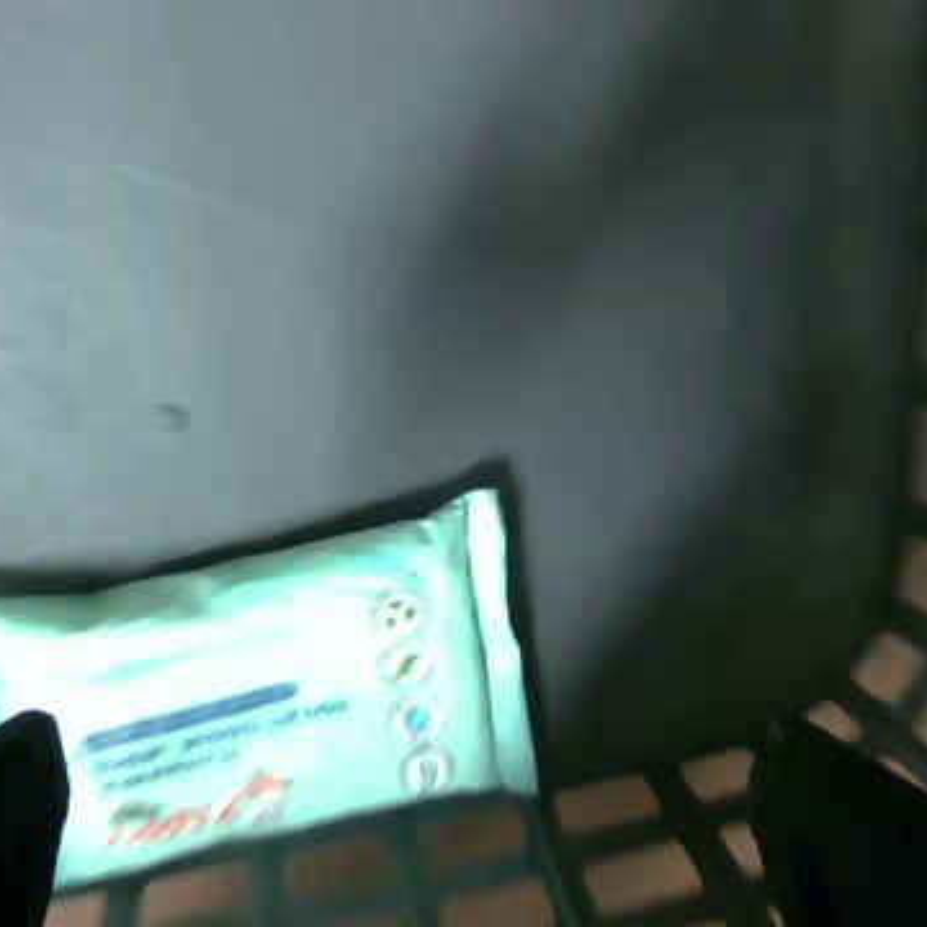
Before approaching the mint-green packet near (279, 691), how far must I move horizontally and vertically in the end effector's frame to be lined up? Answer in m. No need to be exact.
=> 0.03 left and 0.06 down
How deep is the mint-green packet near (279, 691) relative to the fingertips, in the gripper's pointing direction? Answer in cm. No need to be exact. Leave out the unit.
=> 8
